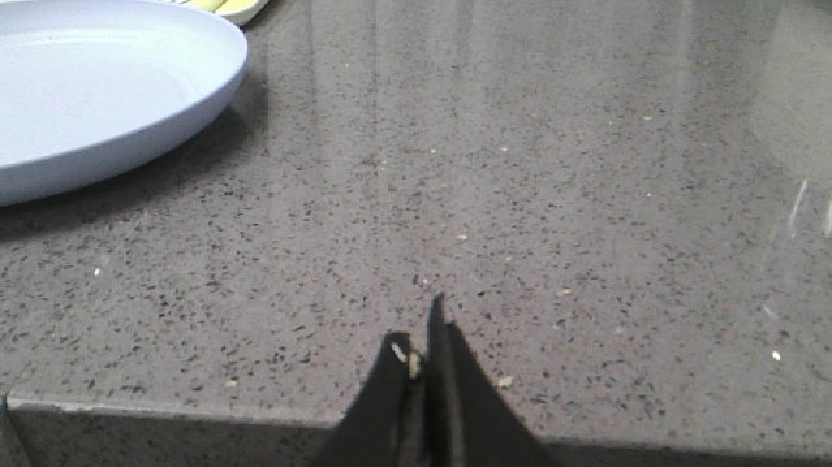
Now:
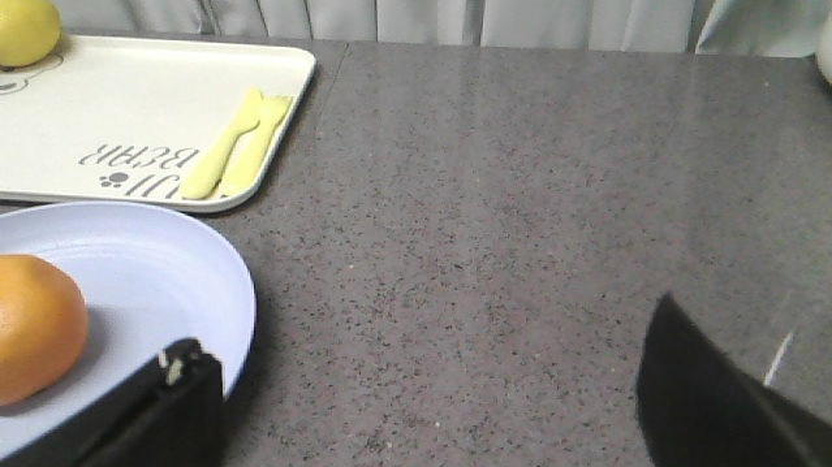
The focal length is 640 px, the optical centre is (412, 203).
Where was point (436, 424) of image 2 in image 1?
[433, 153]
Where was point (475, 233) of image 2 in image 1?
[472, 49]
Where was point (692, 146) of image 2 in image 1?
[686, 6]
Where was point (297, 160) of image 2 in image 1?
[294, 7]
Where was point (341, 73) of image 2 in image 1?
out of view
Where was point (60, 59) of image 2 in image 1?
out of view
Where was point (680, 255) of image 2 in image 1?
[677, 64]
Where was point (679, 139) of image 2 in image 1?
[673, 3]
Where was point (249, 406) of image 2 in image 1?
[242, 140]
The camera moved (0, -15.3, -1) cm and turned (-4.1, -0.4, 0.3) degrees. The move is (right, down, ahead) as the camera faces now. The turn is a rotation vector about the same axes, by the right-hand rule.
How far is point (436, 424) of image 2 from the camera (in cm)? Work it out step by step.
Same point in image 1: (433, 153)
Lens distortion: small
Corrected for the turn = (433, 153) rotated by (4.1, 0.4, -0.3) degrees = (437, 106)
Shift in y = 106 - 424 = -318 px
Pixels from centre = 106 - 203 = -97 px
Depth = (focal length · move down - pixels from centre · move ahead) / shift = (640 · (-15.3) - (-97) · (-1)) / (-318) = (-9792 - 97) / (-318) = -9889 / (-318) = 31.1 cm
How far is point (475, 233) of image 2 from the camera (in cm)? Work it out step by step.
Same point in image 1: (472, 49)
Lens distortion: small
Corrected for the turn = (472, 49) rotated by (4.1, 0.4, -0.3) degrees = (477, -1)
Shift in y = -1 - 233 = -234 px
Pixels from centre = -1 - 203 = -204 px
Depth = (focal length · move down - pixels from centre · move ahead) / shift = (640 · (-15.3) - (-204) · (-1)) / (-234) = (-9792 - 204) / (-234) = -9996 / (-234) = 42.7 cm
